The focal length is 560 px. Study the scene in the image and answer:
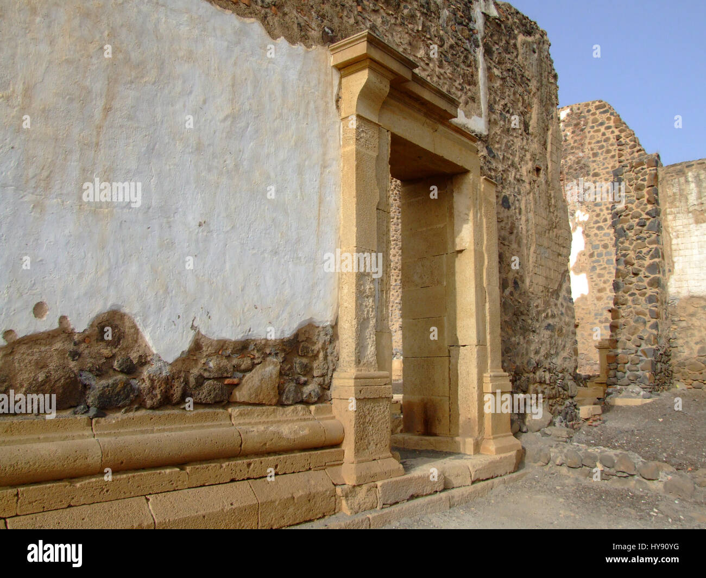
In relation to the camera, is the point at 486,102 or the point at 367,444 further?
the point at 486,102

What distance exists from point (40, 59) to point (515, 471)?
4869 mm

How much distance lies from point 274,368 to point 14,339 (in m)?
1.52

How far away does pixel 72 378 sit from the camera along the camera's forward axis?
2.81 m

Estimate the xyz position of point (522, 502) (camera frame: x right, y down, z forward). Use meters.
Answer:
(1.37, 1.72, 4.50)

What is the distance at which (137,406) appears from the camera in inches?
118

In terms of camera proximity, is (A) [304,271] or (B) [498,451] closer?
(A) [304,271]

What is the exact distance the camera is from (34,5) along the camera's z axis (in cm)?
288

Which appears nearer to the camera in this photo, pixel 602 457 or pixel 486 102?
pixel 602 457

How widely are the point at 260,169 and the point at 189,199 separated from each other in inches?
23.7

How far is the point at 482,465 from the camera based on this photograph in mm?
4781

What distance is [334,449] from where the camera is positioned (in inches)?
148

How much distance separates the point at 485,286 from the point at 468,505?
214 cm

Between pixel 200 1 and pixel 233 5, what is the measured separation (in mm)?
264

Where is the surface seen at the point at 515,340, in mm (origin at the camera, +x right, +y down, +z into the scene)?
(1880, 590, 6457)

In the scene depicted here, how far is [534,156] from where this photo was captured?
7.36 metres

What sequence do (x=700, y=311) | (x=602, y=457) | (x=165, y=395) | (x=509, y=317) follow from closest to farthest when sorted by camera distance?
(x=165, y=395) < (x=602, y=457) < (x=509, y=317) < (x=700, y=311)

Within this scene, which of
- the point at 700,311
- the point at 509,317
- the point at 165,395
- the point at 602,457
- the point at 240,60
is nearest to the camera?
the point at 165,395

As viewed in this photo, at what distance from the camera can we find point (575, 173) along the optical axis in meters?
14.4

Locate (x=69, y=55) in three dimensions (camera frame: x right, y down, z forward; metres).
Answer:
(-1.50, -1.24, 2.95)

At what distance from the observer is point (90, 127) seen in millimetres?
2988

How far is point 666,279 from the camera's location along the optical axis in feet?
36.9

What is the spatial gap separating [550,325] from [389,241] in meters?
3.50
